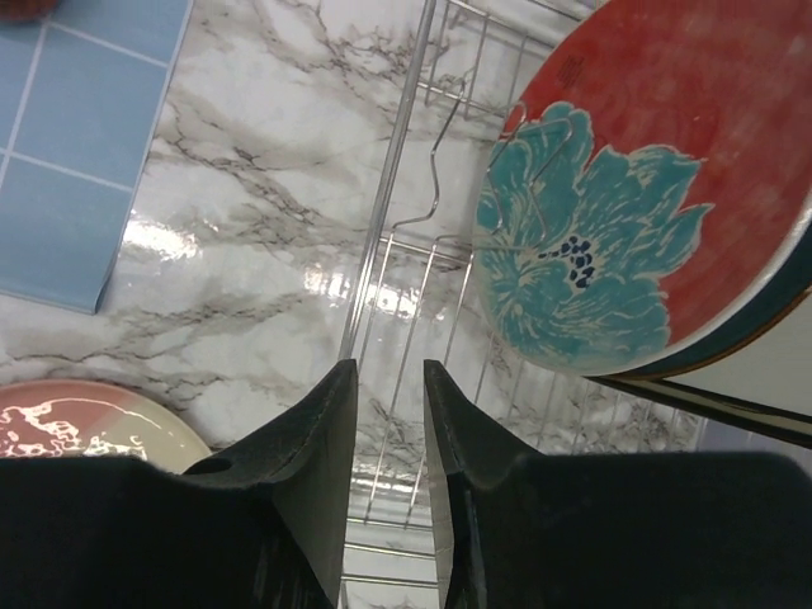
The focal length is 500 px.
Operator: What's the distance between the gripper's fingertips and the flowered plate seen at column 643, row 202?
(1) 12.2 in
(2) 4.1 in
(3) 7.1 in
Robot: 3
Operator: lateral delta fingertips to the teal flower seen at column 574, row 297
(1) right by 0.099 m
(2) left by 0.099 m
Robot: 1
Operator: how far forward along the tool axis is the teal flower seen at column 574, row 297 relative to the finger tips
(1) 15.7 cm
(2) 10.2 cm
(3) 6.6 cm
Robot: 2
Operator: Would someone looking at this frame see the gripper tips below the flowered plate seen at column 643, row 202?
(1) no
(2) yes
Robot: 2
